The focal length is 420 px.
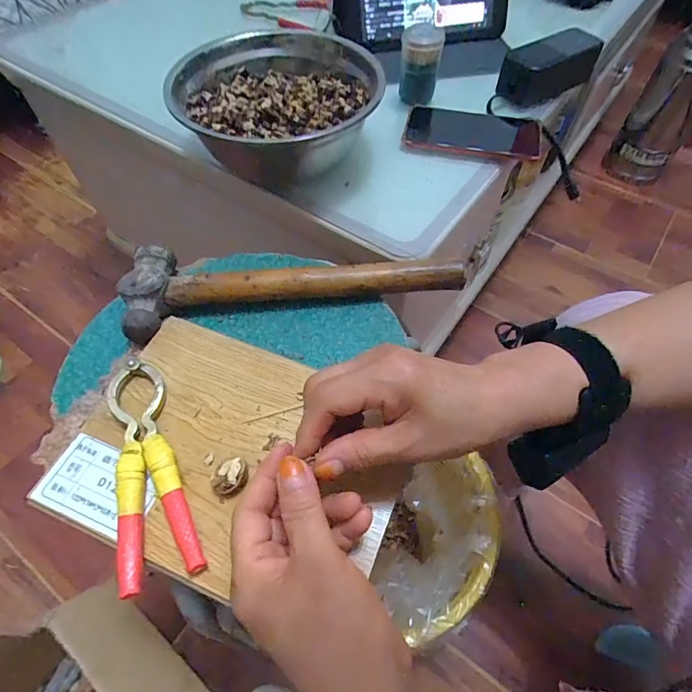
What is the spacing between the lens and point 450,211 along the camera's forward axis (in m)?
0.46

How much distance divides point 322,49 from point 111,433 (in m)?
0.46

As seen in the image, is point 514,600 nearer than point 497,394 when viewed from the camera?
No

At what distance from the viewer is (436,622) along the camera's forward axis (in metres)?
0.41

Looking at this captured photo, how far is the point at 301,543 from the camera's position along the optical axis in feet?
0.66

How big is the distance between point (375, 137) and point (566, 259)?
2.259ft

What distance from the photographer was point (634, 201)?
1.12 metres

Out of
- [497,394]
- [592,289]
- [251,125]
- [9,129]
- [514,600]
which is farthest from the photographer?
[9,129]

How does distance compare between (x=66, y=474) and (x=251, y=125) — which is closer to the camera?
(x=66, y=474)

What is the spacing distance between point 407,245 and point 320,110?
0.531 ft

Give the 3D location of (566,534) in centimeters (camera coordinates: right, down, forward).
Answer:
(36.6, 31.4, 68.5)

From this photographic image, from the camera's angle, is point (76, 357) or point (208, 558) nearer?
point (208, 558)

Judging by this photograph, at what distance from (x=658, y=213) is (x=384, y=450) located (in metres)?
1.22

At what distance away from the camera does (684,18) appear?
1.25 meters

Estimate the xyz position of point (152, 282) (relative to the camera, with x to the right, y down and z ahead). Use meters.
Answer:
(-0.163, -0.053, 0.362)

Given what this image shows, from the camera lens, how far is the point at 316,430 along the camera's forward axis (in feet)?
0.77

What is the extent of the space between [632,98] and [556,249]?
2.553 feet

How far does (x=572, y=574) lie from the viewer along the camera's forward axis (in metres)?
0.66

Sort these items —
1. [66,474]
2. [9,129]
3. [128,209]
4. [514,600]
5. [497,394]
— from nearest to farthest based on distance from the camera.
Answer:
[497,394], [66,474], [514,600], [128,209], [9,129]

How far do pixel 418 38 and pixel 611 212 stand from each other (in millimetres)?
813

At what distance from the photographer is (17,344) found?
2.991 feet

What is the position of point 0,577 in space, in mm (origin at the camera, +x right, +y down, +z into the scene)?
(-554, 373, 676)

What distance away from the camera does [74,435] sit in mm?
318
